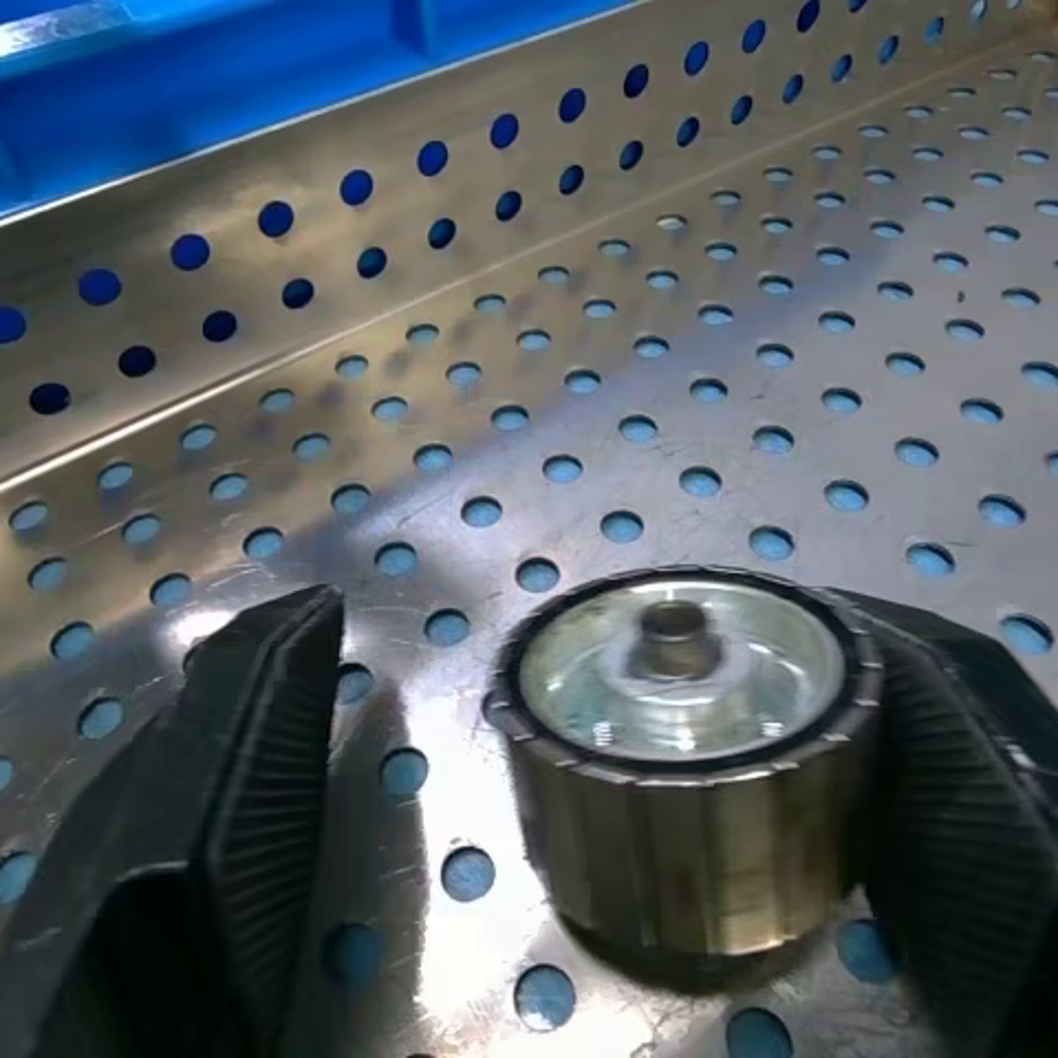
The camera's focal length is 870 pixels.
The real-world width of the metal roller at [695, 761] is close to 32 millimetres.
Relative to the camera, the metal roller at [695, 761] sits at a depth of 72 millimetres.
